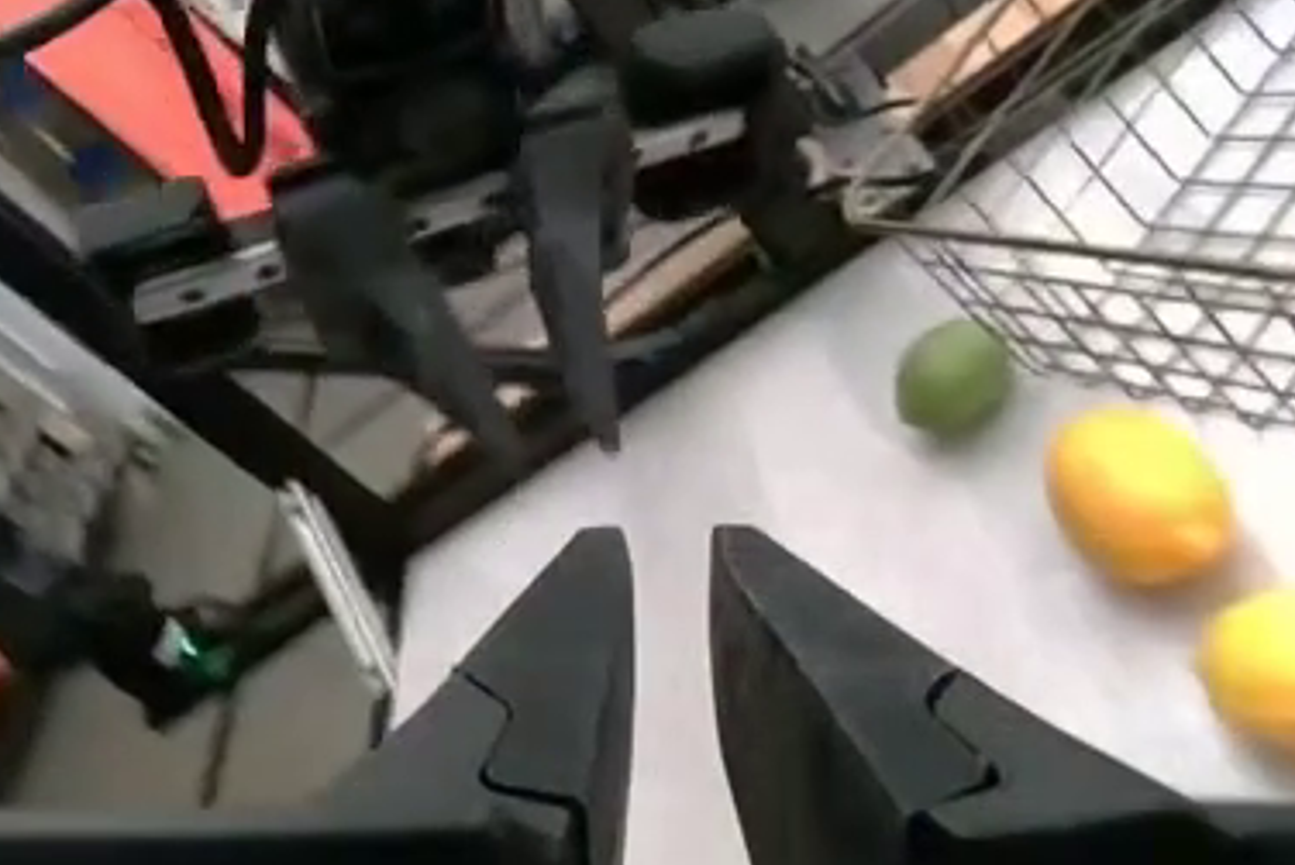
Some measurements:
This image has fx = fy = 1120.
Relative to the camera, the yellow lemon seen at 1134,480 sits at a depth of 39 cm.
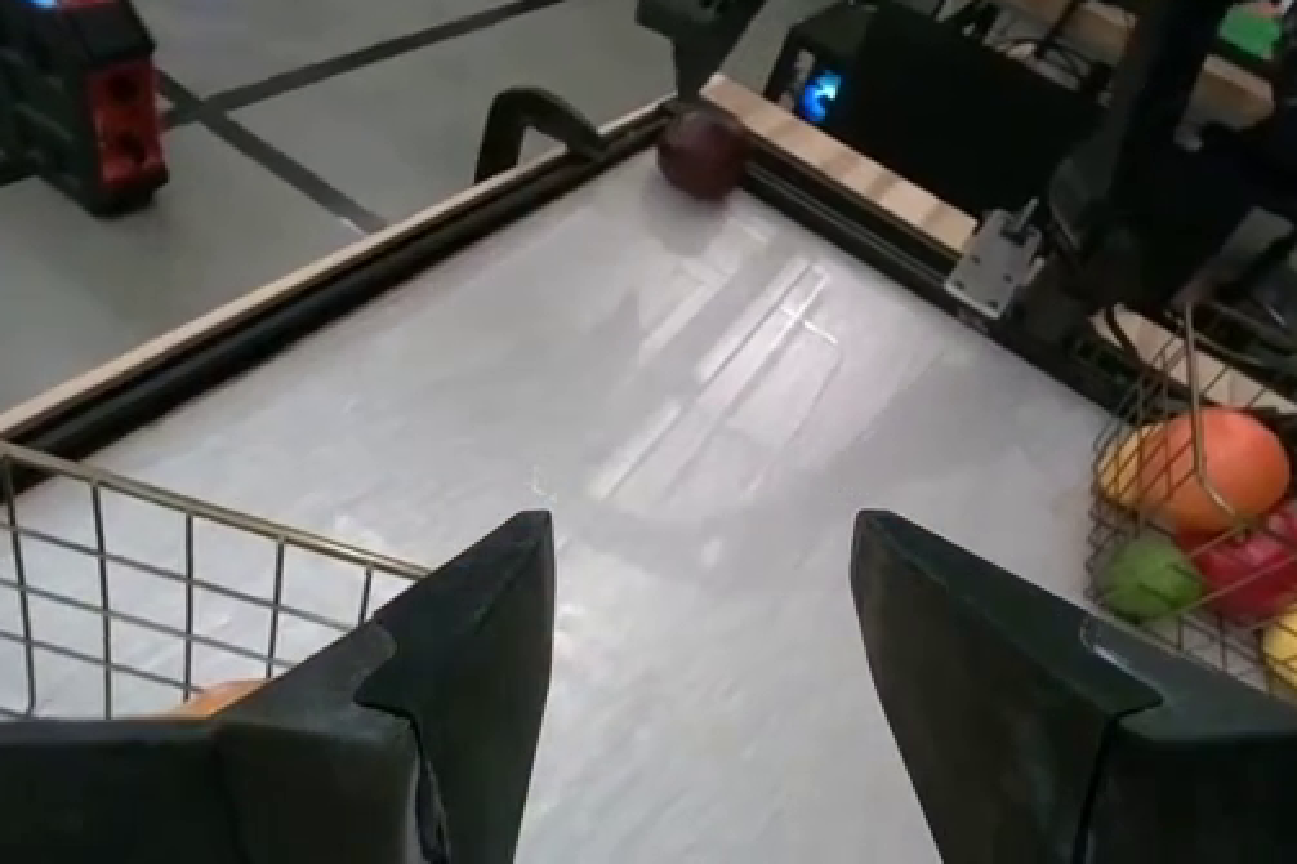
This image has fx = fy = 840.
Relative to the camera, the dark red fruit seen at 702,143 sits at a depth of 67 cm.
